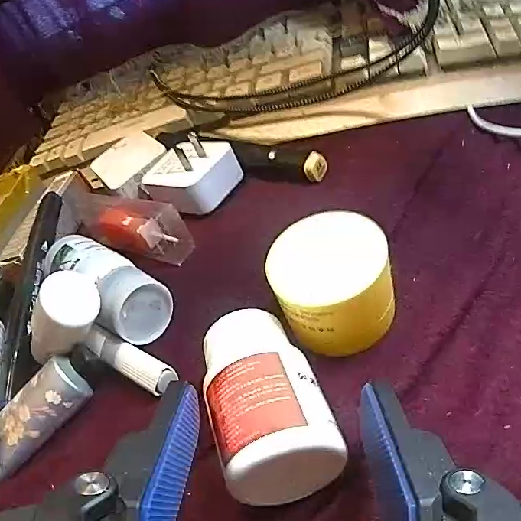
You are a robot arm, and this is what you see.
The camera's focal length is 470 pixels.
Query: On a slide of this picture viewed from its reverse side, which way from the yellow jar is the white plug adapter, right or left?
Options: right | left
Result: right
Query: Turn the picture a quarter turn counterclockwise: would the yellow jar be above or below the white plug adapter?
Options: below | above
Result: above
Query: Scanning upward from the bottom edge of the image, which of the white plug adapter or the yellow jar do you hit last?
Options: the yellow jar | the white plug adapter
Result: the white plug adapter
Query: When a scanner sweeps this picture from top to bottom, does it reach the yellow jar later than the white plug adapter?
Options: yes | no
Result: yes
